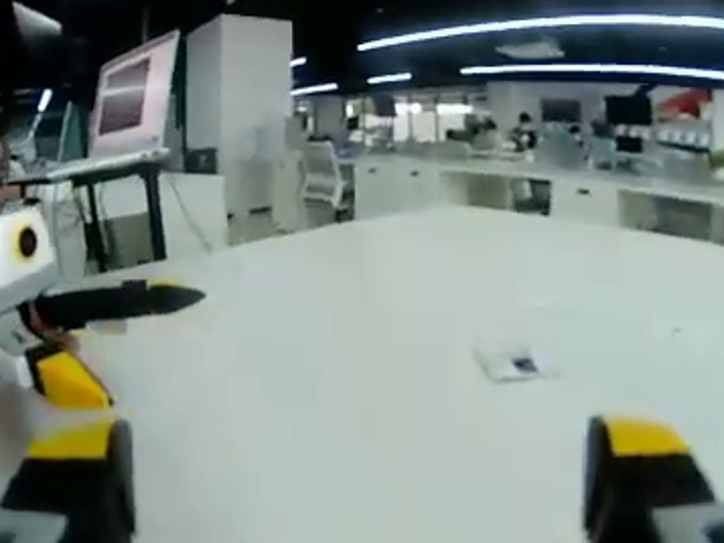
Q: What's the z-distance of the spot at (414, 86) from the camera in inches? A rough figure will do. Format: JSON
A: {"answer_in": 196}
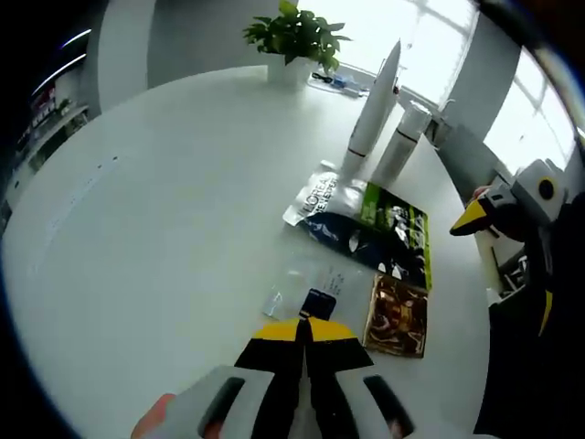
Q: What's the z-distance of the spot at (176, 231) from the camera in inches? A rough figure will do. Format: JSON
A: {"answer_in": 6}
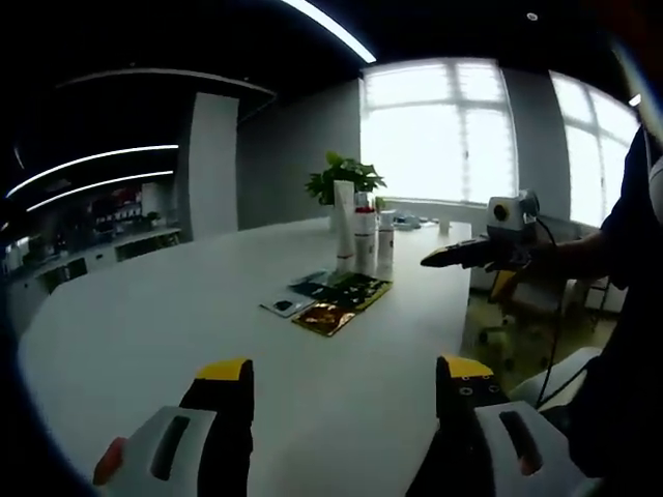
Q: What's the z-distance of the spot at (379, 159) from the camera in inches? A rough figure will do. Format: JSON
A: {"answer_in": 90}
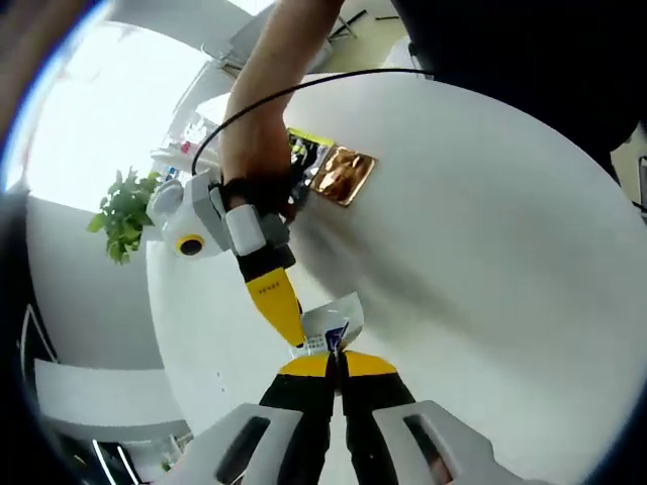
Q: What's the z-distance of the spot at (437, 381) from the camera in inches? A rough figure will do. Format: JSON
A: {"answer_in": 6}
